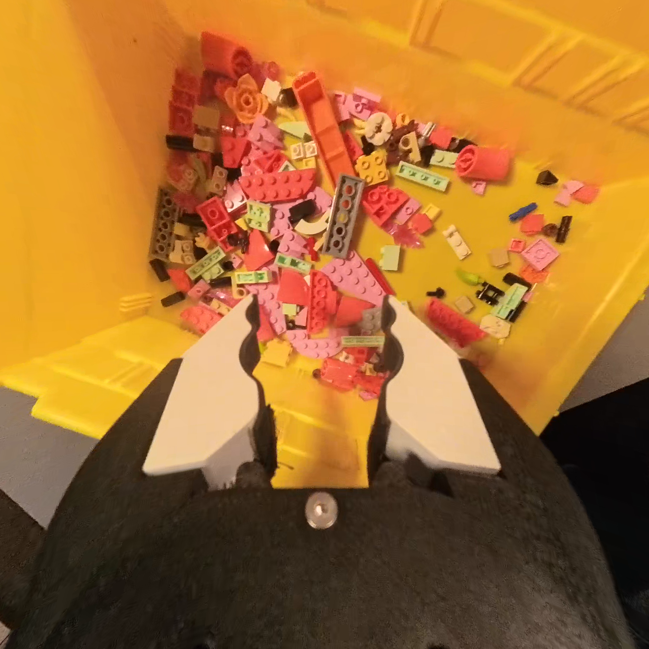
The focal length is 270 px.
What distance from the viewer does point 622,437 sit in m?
0.306

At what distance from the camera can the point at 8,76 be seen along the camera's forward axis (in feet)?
0.335

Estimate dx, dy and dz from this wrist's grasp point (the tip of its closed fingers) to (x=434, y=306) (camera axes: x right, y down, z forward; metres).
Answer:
(0.077, 0.002, 0.041)

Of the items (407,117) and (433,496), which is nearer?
(433,496)

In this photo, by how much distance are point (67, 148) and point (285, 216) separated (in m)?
0.110

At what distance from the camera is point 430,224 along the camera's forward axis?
0.567 feet

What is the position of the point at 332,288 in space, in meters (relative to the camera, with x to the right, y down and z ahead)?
(0.006, -0.026, 0.196)

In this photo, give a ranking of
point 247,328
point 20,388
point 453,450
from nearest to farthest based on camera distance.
point 453,450
point 247,328
point 20,388

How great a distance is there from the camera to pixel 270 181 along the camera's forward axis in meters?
0.171

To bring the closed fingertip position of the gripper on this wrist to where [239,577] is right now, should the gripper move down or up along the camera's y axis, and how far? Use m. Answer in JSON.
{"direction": "down", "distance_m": 0.054}

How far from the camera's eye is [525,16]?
9.4 centimetres

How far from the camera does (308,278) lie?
0.192 m

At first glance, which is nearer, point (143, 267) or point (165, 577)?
point (165, 577)

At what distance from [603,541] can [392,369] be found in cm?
46.2

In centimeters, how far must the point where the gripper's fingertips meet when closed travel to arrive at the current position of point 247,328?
5.8

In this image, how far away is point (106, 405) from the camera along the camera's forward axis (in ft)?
0.445

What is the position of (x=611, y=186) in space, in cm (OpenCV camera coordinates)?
(16.6, -8.0, 15.7)

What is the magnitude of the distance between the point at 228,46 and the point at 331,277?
0.456 feet

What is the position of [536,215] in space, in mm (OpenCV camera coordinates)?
(131, -68, 169)

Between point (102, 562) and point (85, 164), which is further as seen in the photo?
point (85, 164)

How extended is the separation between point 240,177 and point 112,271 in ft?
0.332

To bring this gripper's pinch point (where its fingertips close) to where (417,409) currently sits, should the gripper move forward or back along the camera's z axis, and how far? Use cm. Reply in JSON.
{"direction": "back", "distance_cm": 7.8}

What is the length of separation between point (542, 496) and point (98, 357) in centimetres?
20.8

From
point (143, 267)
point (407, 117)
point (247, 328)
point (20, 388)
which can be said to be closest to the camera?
point (247, 328)

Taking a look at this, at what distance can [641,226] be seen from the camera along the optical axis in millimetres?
136

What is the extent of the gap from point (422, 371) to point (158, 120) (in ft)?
0.677

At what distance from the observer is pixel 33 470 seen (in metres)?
0.275
